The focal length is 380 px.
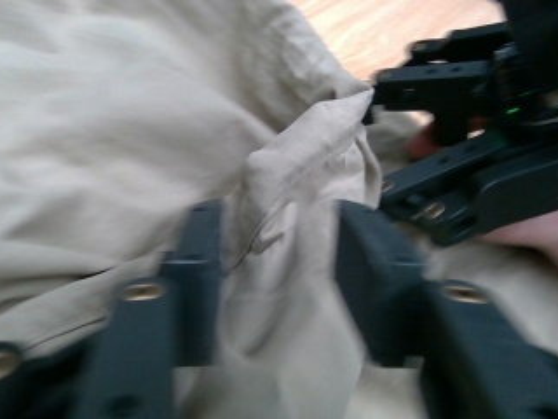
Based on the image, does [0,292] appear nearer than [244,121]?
Yes

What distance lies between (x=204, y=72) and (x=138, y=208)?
0.321 ft

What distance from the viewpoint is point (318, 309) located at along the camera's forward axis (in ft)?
0.506

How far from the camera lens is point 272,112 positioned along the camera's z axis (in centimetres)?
21.7

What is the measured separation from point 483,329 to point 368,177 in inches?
4.48

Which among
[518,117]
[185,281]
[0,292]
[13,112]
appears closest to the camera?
[185,281]

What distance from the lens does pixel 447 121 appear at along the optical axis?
20.1 centimetres

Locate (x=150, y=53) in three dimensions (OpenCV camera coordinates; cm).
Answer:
(-7.6, -9.2, 21.6)

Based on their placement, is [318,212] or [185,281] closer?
[185,281]

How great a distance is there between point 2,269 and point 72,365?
0.102m

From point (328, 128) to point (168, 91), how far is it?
0.091 m

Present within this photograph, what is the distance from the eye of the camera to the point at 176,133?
19.2cm

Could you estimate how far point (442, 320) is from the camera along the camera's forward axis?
0.065m

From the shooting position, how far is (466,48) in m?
0.192

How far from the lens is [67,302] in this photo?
0.426ft

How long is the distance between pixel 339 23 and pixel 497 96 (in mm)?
169

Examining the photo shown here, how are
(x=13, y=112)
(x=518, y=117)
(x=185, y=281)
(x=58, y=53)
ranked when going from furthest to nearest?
(x=58, y=53) → (x=13, y=112) → (x=518, y=117) → (x=185, y=281)

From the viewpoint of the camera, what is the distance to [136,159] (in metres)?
0.183

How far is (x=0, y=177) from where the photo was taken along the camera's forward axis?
0.516ft

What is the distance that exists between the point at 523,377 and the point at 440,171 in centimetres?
10.3

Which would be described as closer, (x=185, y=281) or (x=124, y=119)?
(x=185, y=281)

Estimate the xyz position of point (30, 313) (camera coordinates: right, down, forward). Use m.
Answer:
(-0.085, 0.036, 0.122)

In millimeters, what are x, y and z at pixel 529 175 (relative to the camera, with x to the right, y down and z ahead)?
(79, -11, 128)
